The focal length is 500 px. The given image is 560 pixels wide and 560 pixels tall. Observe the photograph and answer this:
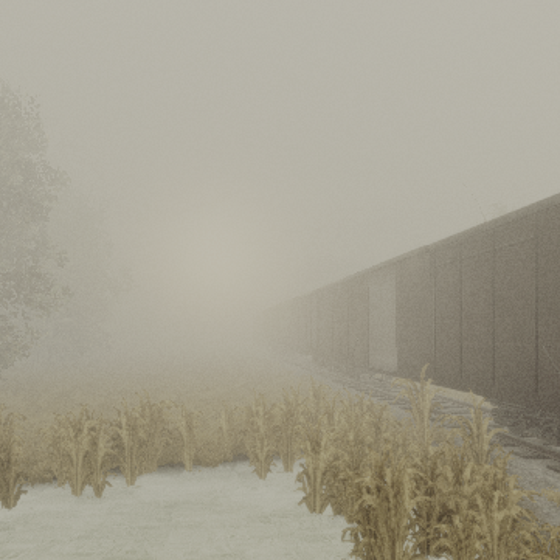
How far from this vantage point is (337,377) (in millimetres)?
25818

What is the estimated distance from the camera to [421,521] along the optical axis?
645 centimetres

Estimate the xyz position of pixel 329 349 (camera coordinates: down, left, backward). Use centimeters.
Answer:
(356, -234, -2402)

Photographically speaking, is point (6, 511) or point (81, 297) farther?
point (81, 297)

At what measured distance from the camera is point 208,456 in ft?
38.3

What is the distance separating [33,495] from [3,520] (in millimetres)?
1117

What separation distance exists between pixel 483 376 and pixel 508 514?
482cm

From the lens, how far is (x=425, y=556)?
6.95 metres

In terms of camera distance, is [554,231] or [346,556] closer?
[346,556]

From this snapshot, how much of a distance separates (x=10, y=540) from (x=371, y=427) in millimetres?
6972

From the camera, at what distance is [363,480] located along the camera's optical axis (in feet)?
21.3

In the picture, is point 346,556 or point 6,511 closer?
point 346,556

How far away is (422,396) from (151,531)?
674 centimetres

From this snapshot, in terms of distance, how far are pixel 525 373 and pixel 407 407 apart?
23.2 ft

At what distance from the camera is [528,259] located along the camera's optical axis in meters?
9.49

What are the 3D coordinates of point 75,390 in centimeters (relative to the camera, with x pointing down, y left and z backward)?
(523, 957, -2210)

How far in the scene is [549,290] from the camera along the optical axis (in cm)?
885

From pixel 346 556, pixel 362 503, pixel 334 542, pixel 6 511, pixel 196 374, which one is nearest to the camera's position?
pixel 362 503

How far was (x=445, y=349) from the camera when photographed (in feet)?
40.7

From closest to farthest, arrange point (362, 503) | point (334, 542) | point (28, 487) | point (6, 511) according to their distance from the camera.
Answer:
point (362, 503) < point (334, 542) < point (6, 511) < point (28, 487)

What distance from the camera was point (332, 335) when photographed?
76.8 ft
